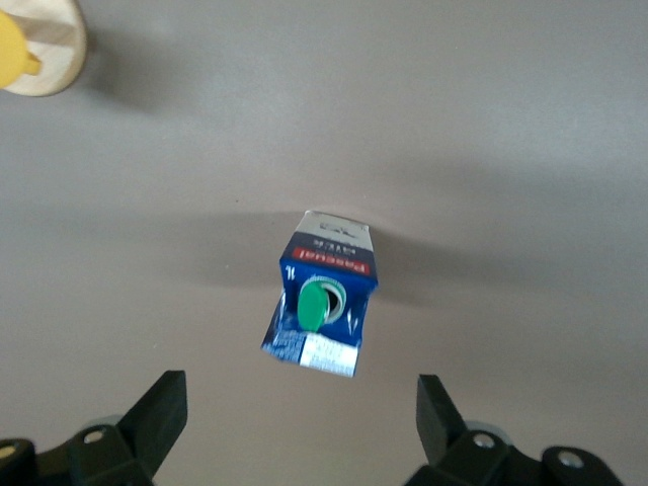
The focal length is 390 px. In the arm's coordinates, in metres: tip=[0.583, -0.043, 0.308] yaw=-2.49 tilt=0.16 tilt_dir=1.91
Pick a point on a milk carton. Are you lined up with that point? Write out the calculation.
Milk carton: pixel (324, 299)
Where the gripper would land: (318, 306)
Offset right in the picture ≈ 0.004 m
Offset up in the picture ≈ 0.003 m
Picture right, in the arm's axes = (cos(yaw), sin(yaw)) = (cos(-2.49), sin(-2.49)) = (-0.795, -0.606)
Picture up, in the arm's axes = (-sin(yaw), cos(yaw)) = (0.606, -0.795)
Move = offset right * picture right + offset up * picture up = 0.004 * (-0.795, -0.606) + 0.003 * (0.606, -0.795) = (-0.001, -0.005) m
New position = tip + move = (0.583, -0.043) + (-0.001, -0.005) = (0.582, -0.048) m
Length of the move = sqrt((-0.001)^2 + (-0.005)^2) = 0.005 m
Lined up (within 0.02 m)? 0.005 < 0.02, so yes
